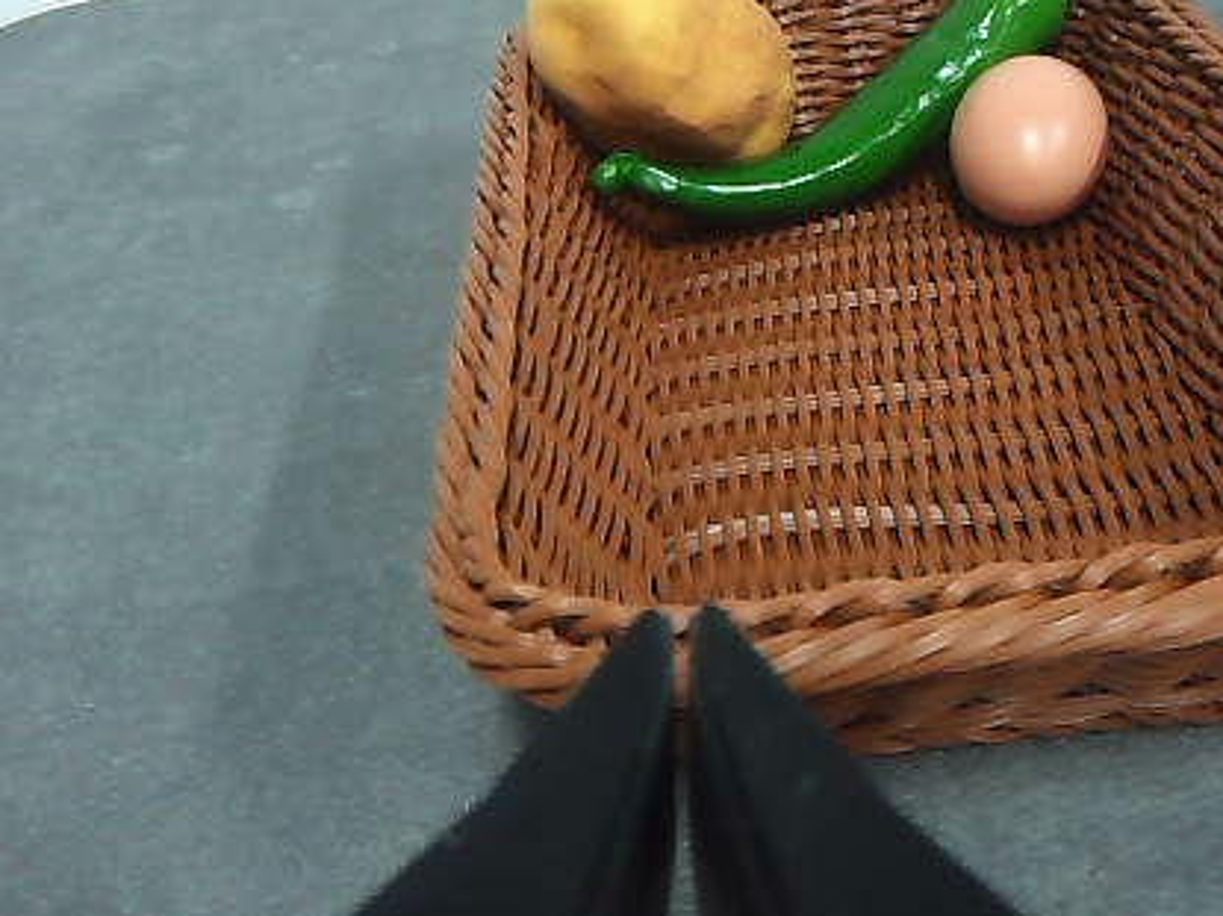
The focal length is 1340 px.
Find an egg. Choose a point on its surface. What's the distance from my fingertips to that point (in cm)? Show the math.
Where the fingertips would meet: at (693, 647), depth: about 12.3 cm
Egg: at (1029, 136), depth: about 36.0 cm
Ahead = object depth - fingertip depth = 36.0 - 12.3 = 23.7 cm
Right of the fingertips: about 9.2 cm
Down from the fingertips: about -8.1 cm
Straight-line distance = sqrt(ahead^2 + right^2 + down^2) = sqrt(23.7^2 + 9.2^2 + (-8.1)^2) = 26.7 cm
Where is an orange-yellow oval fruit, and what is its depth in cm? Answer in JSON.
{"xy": [658, 45], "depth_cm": 35.7}
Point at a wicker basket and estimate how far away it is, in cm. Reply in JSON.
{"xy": [1015, 590], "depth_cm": 19.9}
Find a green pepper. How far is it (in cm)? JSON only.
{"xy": [882, 119], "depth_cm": 39.3}
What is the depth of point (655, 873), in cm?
10.6
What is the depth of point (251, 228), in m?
0.459
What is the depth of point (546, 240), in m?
0.326
